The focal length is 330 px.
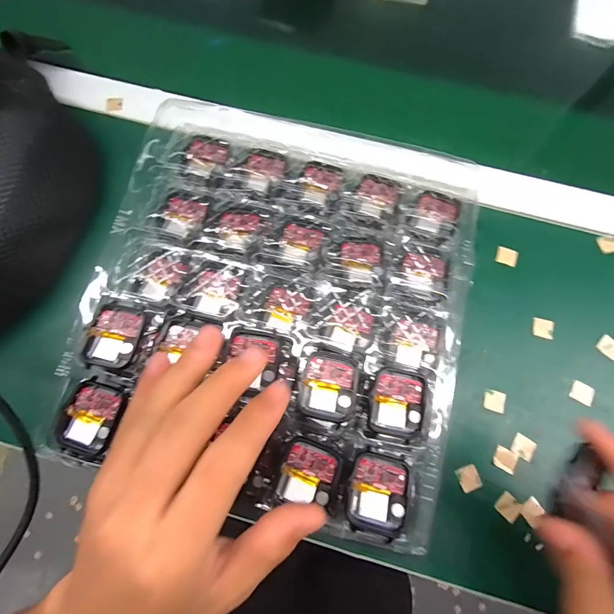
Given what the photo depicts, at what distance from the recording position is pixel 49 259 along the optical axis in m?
0.26

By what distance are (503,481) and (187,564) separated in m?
0.22

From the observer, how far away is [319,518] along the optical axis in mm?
150

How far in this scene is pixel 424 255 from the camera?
250 millimetres

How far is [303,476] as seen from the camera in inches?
8.33

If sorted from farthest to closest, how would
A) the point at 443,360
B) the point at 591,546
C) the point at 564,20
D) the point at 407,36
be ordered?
1. the point at 407,36
2. the point at 564,20
3. the point at 443,360
4. the point at 591,546

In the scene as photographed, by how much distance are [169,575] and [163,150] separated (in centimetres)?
27.6

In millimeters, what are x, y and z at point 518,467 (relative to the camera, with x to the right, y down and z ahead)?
(157, 119, 247)

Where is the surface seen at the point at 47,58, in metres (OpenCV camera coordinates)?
(-0.244, -0.233, 0.312)

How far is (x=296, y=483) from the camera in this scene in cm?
21.1

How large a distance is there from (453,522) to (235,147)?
0.33 m

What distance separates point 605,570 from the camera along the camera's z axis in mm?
159

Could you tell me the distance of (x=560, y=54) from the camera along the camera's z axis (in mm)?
633

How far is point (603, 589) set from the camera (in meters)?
0.16

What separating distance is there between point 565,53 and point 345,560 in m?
0.91

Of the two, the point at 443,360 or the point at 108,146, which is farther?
the point at 108,146

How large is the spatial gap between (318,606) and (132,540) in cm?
29.1

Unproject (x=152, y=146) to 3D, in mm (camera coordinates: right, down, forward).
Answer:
(-121, -126, 261)

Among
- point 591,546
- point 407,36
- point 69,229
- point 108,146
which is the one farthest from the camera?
point 407,36

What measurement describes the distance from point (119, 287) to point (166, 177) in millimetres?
96

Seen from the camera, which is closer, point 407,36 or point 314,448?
point 314,448

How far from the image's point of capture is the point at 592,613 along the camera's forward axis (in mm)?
161

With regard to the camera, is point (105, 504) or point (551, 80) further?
point (551, 80)
